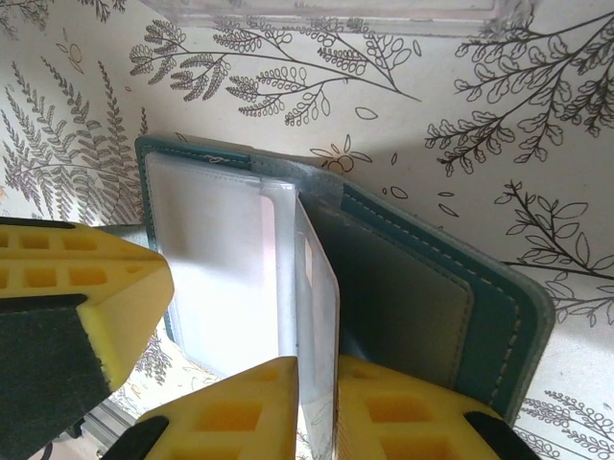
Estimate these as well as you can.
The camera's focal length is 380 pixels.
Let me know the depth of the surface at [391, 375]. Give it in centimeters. 7.7 cm.
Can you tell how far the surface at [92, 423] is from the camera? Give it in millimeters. Its depth is about 322 mm.
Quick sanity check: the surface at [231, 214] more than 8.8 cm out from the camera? yes
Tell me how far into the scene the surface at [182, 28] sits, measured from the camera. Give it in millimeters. 124 mm from the camera.
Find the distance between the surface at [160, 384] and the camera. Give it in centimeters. Approximately 22.6 cm.
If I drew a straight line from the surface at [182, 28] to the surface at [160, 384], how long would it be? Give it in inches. Looks like 7.8 in.
